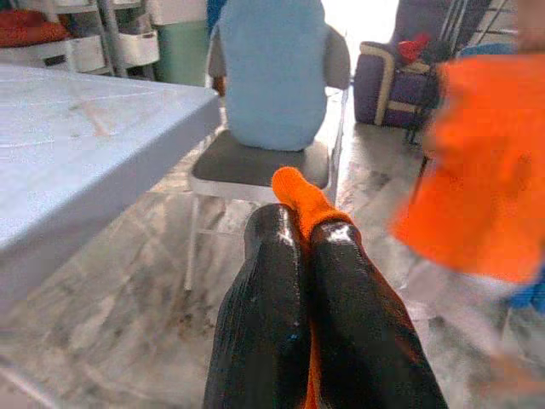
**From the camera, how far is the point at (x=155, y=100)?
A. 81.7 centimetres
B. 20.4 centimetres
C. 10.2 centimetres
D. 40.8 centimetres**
D

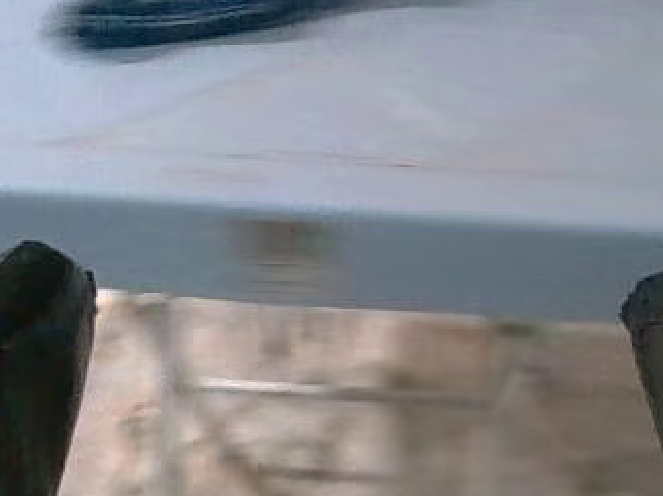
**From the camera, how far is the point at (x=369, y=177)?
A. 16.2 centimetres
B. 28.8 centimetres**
B

